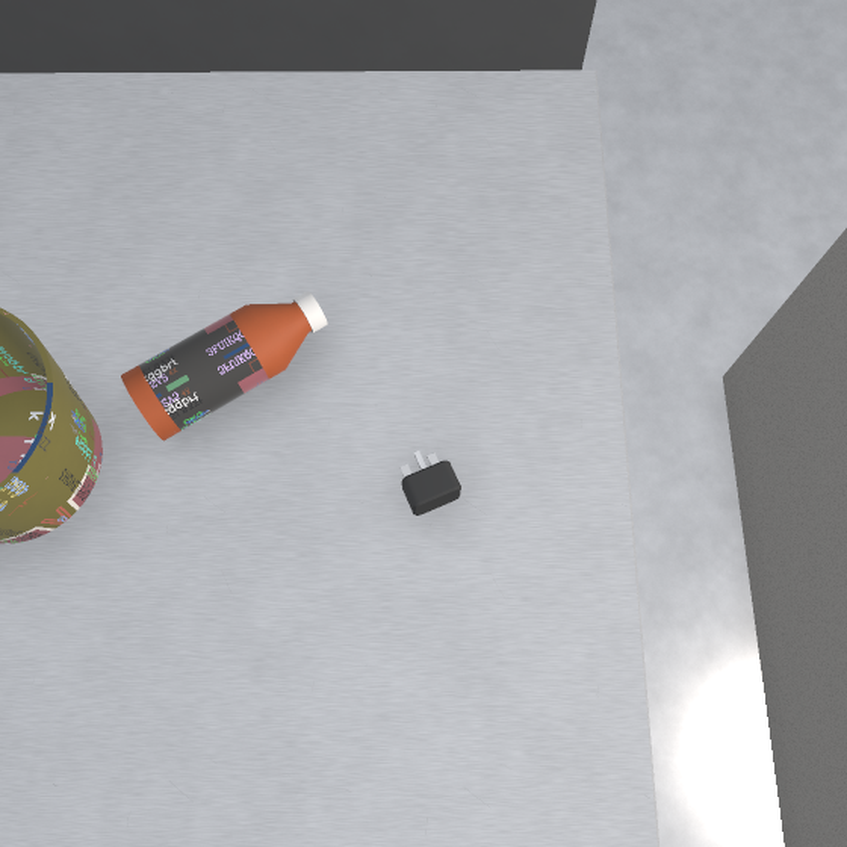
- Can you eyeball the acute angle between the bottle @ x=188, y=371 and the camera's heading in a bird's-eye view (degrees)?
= 60
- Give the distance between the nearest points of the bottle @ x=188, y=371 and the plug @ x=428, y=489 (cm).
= 12
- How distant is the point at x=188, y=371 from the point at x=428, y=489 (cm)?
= 19
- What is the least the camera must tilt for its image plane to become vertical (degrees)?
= 69
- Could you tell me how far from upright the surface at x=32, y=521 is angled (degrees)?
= 8
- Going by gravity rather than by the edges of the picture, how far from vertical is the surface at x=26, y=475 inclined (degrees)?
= 5
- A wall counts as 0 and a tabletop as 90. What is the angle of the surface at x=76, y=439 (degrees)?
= 8
